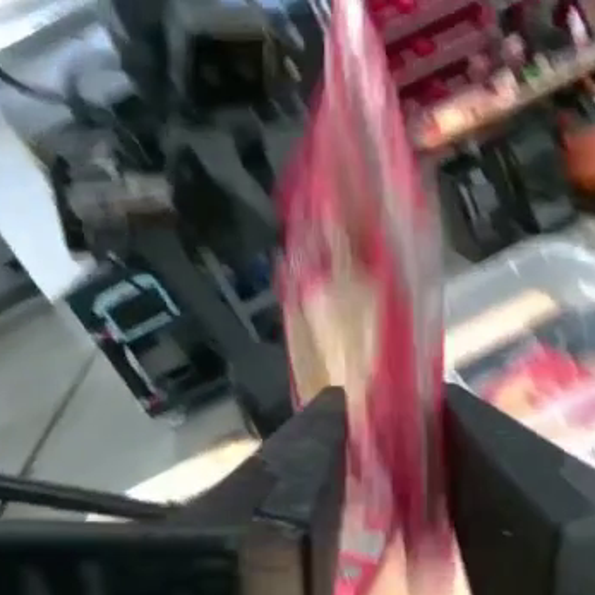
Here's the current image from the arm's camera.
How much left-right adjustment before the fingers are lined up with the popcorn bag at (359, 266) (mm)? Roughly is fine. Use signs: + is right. -5
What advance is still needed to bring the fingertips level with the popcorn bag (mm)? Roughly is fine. 8
